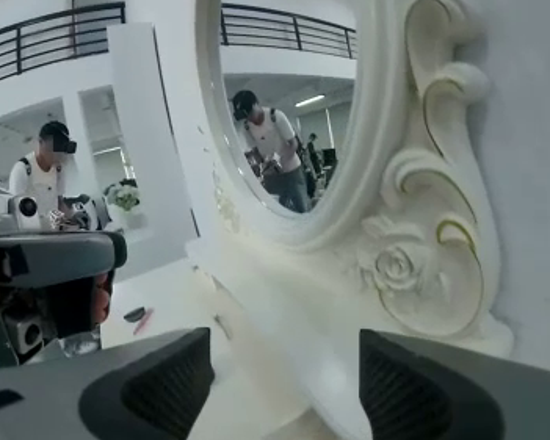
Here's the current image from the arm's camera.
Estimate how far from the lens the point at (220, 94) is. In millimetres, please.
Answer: 539 millimetres
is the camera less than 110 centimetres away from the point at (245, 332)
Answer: Yep
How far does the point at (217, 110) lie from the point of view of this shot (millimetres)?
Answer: 546 millimetres
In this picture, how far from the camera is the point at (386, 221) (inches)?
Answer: 9.1 inches
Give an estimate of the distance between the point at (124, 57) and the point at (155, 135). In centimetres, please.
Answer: 45.5 centimetres
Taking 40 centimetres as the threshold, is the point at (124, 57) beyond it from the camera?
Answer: Yep
